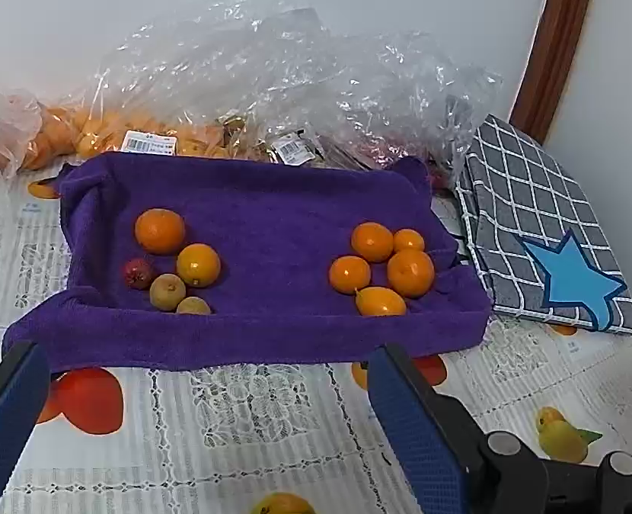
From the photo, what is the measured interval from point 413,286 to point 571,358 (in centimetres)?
19.4

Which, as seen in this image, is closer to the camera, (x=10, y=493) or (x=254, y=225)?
(x=10, y=493)

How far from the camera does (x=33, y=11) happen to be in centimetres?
40.6

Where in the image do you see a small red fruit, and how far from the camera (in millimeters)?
(138,272), 329 millimeters

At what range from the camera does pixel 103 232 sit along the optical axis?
0.35m

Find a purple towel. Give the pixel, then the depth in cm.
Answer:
(270, 219), 45.1 cm

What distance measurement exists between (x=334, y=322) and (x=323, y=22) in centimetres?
41.7

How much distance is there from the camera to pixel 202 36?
47.3 centimetres

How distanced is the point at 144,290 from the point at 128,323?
6.6cm

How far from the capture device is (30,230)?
351mm

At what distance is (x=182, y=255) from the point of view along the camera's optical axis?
1.140ft

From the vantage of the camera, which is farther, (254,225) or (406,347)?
(254,225)

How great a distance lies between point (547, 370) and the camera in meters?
0.39

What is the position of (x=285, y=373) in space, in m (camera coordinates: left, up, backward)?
(0.019, -0.081, -0.322)

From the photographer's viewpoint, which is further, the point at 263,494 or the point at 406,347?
the point at 406,347

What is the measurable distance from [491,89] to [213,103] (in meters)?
0.37

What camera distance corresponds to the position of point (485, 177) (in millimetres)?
535

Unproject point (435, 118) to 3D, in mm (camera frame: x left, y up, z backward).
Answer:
(-143, 153, -512)

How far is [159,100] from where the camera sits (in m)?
0.48
